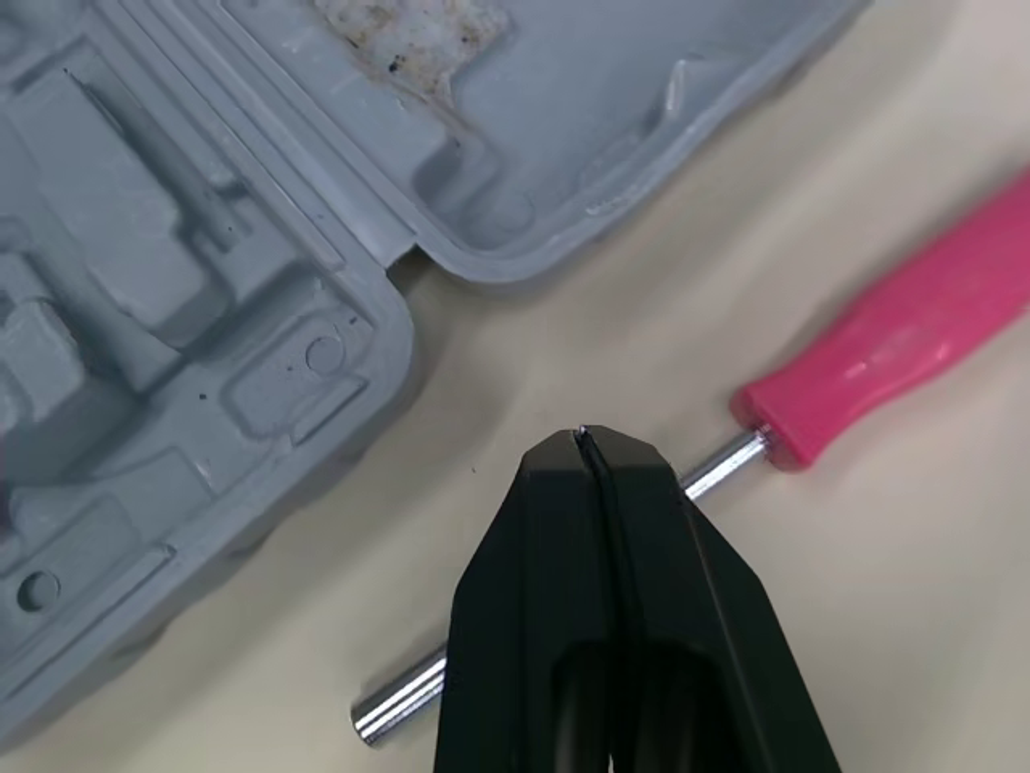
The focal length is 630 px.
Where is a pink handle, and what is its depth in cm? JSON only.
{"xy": [924, 318], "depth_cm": 11.0}
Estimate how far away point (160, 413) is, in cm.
12.6
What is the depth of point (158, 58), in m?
0.13
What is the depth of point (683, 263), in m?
0.14
